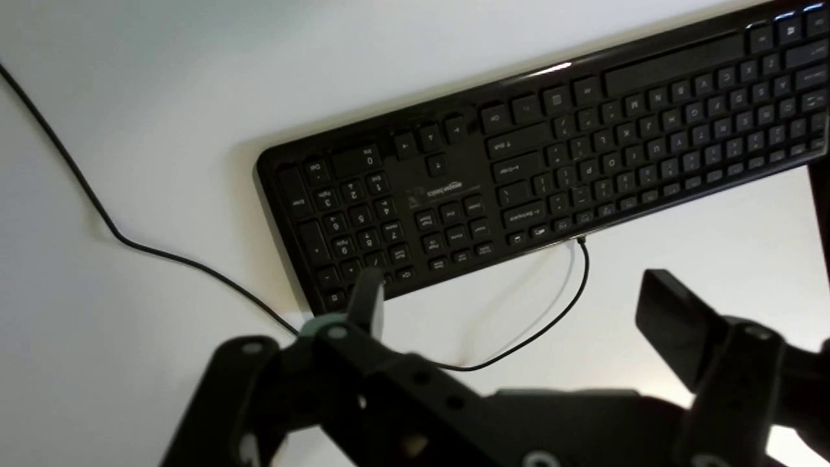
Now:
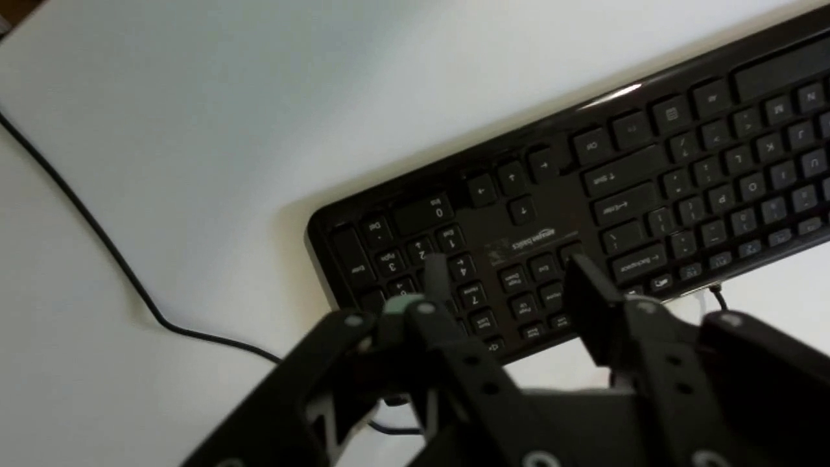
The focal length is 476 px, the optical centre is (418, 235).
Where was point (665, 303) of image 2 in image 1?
[543, 250]
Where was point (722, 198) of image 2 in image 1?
[589, 170]
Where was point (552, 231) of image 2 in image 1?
[460, 184]
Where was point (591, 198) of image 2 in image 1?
[492, 160]
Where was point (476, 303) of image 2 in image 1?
[395, 238]
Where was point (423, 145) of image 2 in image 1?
[360, 103]
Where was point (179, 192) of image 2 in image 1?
[142, 123]
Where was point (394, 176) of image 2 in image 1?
[334, 127]
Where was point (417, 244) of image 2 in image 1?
[350, 185]
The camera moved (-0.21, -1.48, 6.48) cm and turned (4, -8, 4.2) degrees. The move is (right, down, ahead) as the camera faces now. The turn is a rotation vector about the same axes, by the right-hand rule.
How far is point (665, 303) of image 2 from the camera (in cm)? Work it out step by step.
Match in image 1: (543, 250)
Lens distortion: small
Without the rotation = (543, 250) rotated by (-4, 8, -4.2) degrees = (620, 273)
Shift in x = 620 - 665 = -45 px
Pixels from centre = 620 - 418 = 202 px
Depth = (focal length * move right - pixels from centre * move ahead) / shift = (476 * (-0.21) - 202 * 6.48) / (-45) = (-99.96 - 1308.96) / (-45) = -1408.92 / (-45) = 31.3 cm
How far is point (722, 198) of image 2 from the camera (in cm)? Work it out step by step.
Match in image 1: (589, 170)
Lens distortion: small
Without the rotation = (589, 170) rotated by (-4, 8, -4.2) degrees = (662, 185)
Shift in x = 662 - 722 = -60 px
Pixels from centre = 662 - 418 = 244 px
Depth = (focal length * move right - pixels from centre * move ahead) / shift = (476 * (-0.21) - 244 * 6.48) / (-60) = (-99.96 - 1581.12) / (-60) = -1681.08 / (-60) = 28.0 cm
